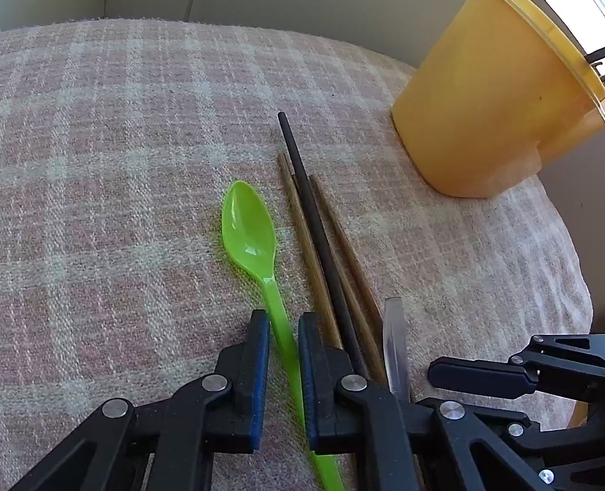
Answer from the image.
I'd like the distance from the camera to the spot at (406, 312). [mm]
151mm

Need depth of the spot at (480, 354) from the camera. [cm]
16.3cm

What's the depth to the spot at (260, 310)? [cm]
11.4cm

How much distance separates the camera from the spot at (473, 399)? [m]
0.146m

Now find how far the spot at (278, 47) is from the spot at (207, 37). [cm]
5.2cm

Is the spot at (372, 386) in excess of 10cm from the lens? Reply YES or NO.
NO

